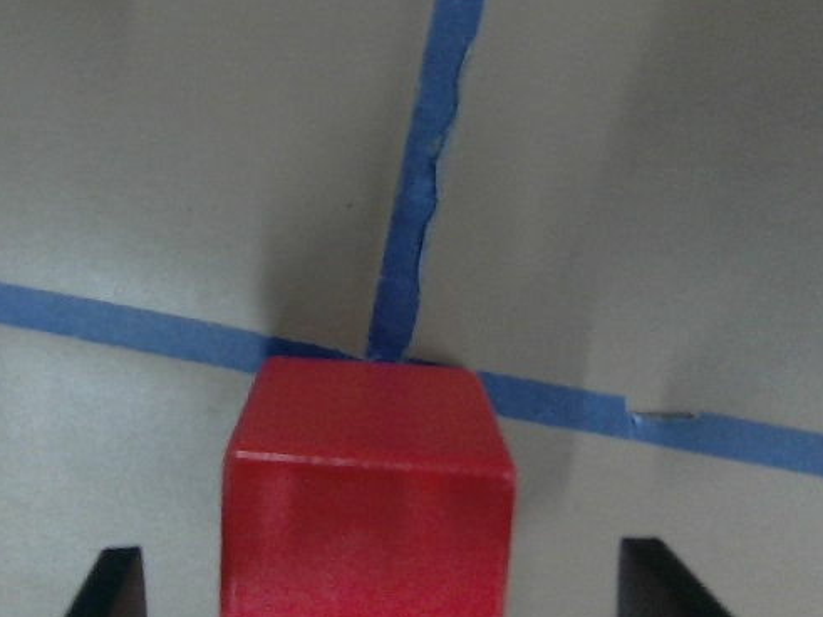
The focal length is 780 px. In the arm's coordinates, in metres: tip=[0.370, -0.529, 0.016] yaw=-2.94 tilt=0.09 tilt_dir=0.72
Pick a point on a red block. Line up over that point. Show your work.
Red block: pixel (369, 492)
Going straight down, the gripper lands at: (375, 559)
Gap right in the picture ≈ -0.001 m
Gap up in the picture ≈ 0.027 m
Picture right, in the arm's axes = (cos(yaw), sin(yaw)) = (cos(-2.94), sin(-2.94)) = (-0.980, -0.200)
Picture up, in the arm's axes = (-sin(yaw), cos(yaw)) = (0.200, -0.980)
Move = gap right × picture right + gap up × picture up = -0.001 × (-0.980, -0.200) + 0.027 × (0.200, -0.980) = (0.006, -0.026) m
New position = tip + move = (0.370, -0.529) + (0.006, -0.026) = (0.376, -0.555) m
Length of the move = √(0.006² + (-0.026)²) = 0.027 m
Lined up before the move (within 0.02 m)? 0.027 ≥ 0.02, so no
